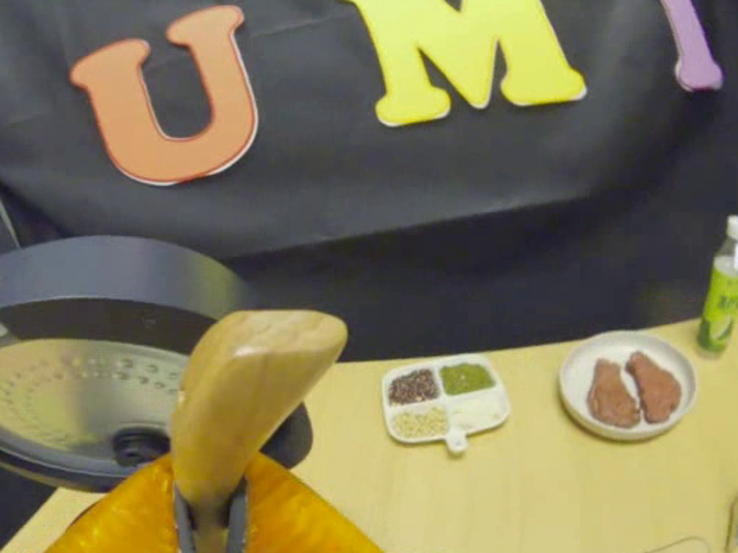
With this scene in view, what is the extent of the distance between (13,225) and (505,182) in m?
0.808

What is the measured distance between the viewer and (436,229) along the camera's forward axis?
698mm

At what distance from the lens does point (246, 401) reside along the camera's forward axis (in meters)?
0.091

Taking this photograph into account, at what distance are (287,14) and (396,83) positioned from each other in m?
0.197

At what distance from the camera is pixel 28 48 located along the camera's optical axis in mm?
454

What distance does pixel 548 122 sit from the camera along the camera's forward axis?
646 mm

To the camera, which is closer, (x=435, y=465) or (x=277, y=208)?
(x=435, y=465)

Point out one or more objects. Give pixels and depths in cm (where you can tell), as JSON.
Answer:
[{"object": "plate", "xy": [628, 387]}, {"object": "divided dish", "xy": [446, 398], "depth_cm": 58.1}, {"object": "bottle", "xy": [724, 285]}, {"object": "wooden spoon", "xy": [245, 397], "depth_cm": 9.1}]

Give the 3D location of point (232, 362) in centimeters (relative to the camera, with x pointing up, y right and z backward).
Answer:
(-2.0, -2.7, -8.6)

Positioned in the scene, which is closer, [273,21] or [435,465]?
[435,465]

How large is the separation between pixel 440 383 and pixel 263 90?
53.4cm

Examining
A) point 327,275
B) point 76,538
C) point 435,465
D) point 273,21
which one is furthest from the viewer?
point 327,275

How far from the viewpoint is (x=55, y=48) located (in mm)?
473

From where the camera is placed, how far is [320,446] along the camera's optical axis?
53.6 centimetres

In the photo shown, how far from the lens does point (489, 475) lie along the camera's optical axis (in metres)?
0.462

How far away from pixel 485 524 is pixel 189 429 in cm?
43.2

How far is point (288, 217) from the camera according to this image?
2.164 feet

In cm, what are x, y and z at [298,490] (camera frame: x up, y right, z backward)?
(-6.7, -1.5, -11.1)
